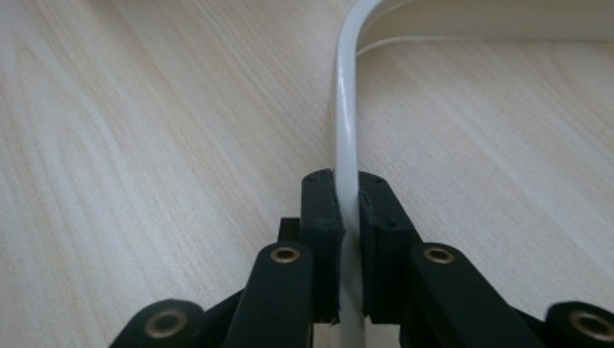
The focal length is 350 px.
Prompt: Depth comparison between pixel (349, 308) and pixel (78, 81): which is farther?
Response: That would be pixel (78, 81).

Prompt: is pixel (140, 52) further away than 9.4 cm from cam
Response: yes

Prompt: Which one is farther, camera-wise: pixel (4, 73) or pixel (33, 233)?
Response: Pixel (4, 73) is further away.

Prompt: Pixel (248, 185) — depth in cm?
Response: 12.8 cm.

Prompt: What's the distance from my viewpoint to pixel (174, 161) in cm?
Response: Depth: 13.2 cm.

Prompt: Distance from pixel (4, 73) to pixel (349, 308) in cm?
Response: I get 16.6 cm.

